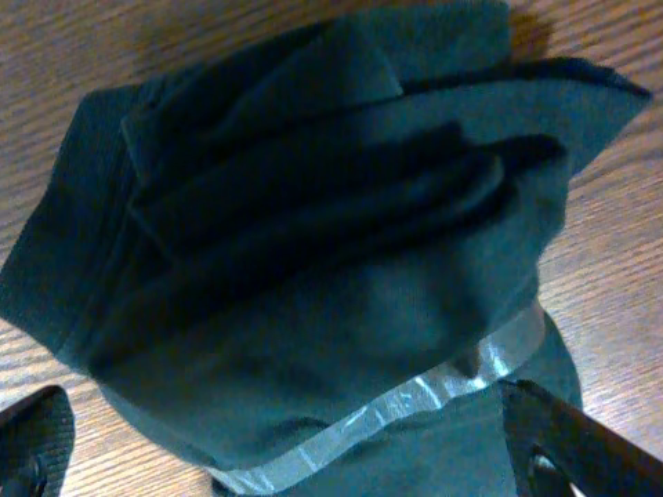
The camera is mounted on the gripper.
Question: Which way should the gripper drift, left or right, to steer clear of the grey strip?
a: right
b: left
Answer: b

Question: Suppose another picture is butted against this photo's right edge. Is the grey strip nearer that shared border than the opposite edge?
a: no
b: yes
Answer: b

